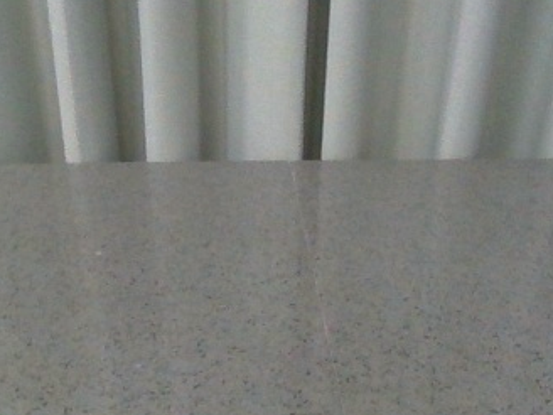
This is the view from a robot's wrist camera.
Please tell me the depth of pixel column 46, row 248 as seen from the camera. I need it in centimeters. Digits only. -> 49.2
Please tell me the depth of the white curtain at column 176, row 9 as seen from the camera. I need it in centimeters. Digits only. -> 64.3
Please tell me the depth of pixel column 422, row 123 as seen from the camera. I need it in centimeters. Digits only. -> 71.2
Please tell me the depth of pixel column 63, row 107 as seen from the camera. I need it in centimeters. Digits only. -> 66.6
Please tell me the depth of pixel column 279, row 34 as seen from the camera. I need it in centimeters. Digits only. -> 65.6
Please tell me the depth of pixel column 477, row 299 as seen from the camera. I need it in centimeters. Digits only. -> 44.6
